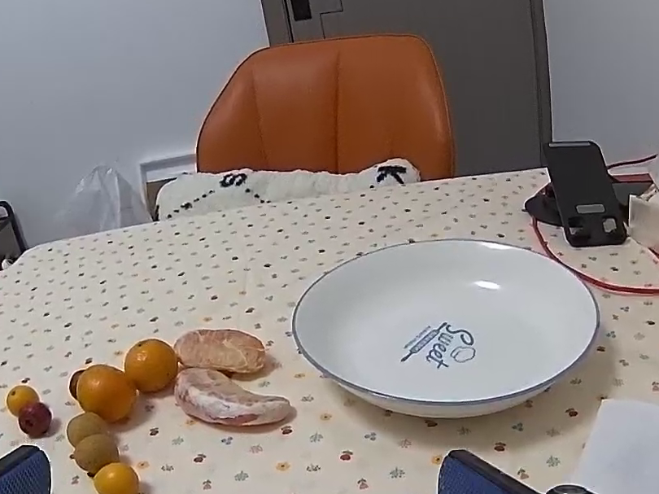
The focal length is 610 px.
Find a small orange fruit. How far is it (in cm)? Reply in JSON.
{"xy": [103, 392], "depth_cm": 39.5}
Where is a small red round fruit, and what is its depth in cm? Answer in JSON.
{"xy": [36, 417], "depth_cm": 40.7}
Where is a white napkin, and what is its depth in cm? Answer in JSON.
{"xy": [646, 454], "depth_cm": 26.6}
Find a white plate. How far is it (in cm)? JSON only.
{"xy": [438, 325], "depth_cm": 42.8}
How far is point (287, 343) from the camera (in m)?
0.458
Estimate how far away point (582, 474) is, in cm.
27.6
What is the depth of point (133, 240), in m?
0.728
